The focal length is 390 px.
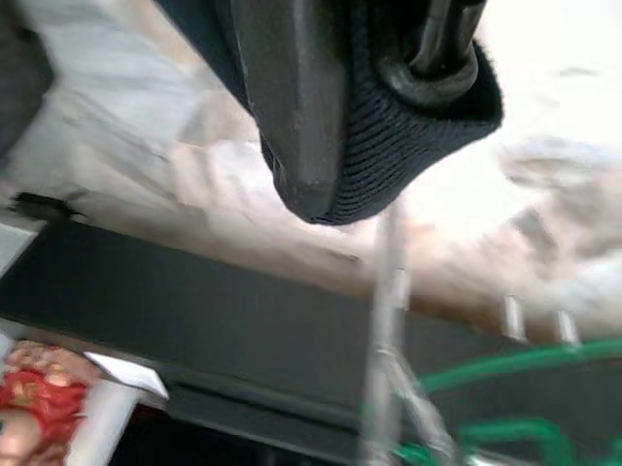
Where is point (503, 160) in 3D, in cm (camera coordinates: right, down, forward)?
(45.7, -18.7, 92.9)

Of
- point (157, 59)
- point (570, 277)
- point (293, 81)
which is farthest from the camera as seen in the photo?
point (570, 277)

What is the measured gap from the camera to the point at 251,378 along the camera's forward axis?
96.0 cm

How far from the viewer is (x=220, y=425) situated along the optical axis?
1027 millimetres

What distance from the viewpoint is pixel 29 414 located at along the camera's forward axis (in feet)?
3.320

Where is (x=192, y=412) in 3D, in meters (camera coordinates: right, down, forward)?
(-0.310, 0.454, 1.031)

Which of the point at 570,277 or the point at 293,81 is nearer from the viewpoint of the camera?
the point at 293,81

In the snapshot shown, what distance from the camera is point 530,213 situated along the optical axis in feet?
3.383

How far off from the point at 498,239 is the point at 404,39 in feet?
3.835

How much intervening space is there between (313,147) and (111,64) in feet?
3.522

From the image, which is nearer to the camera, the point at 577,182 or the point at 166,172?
the point at 577,182

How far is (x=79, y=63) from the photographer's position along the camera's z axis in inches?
38.23

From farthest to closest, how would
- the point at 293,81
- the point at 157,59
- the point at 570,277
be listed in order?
the point at 570,277
the point at 157,59
the point at 293,81

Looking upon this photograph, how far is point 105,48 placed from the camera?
3.034ft

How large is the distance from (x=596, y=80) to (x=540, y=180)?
0.251 metres

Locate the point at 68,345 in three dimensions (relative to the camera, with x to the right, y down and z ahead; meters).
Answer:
(-0.629, 0.274, 1.017)

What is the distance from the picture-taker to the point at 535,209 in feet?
3.343

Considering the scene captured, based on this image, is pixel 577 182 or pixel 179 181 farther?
pixel 179 181

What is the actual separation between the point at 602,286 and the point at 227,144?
3.908 feet

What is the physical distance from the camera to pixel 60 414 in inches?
41.11

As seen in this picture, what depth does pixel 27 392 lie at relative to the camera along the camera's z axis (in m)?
1.023

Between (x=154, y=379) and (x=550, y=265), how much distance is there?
1.181 meters

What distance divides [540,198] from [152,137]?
105.1cm
